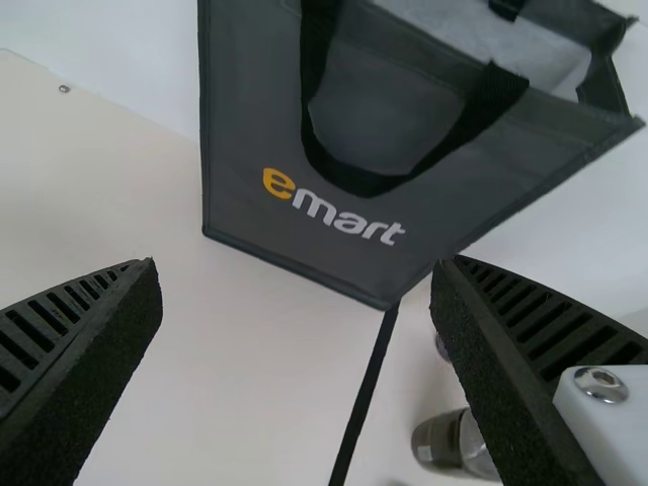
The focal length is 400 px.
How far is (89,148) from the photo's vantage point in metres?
0.582

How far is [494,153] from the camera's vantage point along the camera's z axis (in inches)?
11.04

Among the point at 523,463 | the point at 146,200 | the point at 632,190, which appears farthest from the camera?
the point at 146,200

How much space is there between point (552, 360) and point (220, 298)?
0.494 metres

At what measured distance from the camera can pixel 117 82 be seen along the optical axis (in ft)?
1.949

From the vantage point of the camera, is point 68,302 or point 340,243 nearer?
point 68,302

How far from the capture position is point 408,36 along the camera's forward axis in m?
0.230

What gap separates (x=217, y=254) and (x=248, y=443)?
246 millimetres

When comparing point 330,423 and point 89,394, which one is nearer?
point 89,394

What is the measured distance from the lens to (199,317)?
50.9 centimetres

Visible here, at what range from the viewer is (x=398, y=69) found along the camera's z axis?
9.79 inches

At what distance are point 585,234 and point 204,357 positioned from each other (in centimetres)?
50.5

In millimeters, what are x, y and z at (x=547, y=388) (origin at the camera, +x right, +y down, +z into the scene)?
(37, 24, 66)

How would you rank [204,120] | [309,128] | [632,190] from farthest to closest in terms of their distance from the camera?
1. [632,190]
2. [204,120]
3. [309,128]

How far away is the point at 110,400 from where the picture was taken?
3.36 inches

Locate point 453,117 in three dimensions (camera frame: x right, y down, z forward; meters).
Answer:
(0.086, -0.083, 0.266)

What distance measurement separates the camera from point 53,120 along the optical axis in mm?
587

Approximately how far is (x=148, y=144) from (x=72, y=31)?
0.174 meters

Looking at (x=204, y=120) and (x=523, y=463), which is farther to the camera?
(x=204, y=120)

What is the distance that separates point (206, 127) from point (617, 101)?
329 mm

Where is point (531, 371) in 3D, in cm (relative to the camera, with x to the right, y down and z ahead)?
(3.6, 2.3, 7.0)

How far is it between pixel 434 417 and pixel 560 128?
1.207 ft

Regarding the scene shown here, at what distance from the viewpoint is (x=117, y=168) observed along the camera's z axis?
0.579 metres
